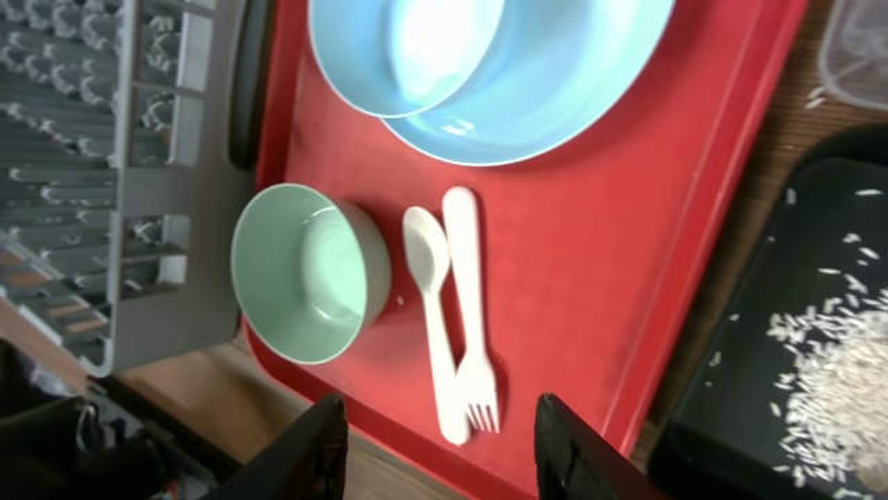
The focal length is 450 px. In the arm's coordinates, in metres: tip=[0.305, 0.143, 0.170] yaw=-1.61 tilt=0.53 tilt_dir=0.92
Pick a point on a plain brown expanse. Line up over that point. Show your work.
Plain brown expanse: at (208, 386)
Going straight down, the gripper lands at: (577, 274)
Offset right in the image ~ -0.344 m
Offset up in the image ~ -0.145 m
Image right, in the arm's axes = (cos(yaw), sin(yaw)) = (cos(-1.61), sin(-1.61)) = (-0.039, -0.999)
Image up, in the arm's axes = (-sin(yaw), cos(yaw)) = (0.999, -0.039)
Move = offset right * image right + offset up * image up = -0.344 * (-0.039, -0.999) + (-0.145) * (0.999, -0.039) = (-0.131, 0.349) m
Goal = tip + move = (0.305, 0.143) + (-0.131, 0.349) = (0.174, 0.492) m
Distance to move = sqrt((-0.131)**2 + 0.349**2) = 0.373 m
Lined up already (within 0.02 m)? 0.373 >= 0.02, so no
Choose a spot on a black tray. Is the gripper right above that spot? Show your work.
Black tray: at (716, 456)
Going straight down, the gripper lands at: (577, 274)
Offset right in the image ~ 0.076 m
Offset up in the image ~ -0.090 m
Image right, in the arm's axes = (cos(yaw), sin(yaw)) = (cos(-1.61), sin(-1.61)) = (-0.039, -0.999)
Image up, in the arm's axes = (-sin(yaw), cos(yaw)) = (0.999, -0.039)
Move = offset right * image right + offset up * image up = 0.076 * (-0.039, -0.999) + (-0.090) * (0.999, -0.039) = (-0.093, -0.072) m
Goal = tip + move = (0.305, 0.143) + (-0.093, -0.072) = (0.212, 0.071) m
Distance to move = sqrt((-0.093)**2 + (-0.072)**2) = 0.118 m
Lined up (within 0.02 m)? 0.118 >= 0.02, so no
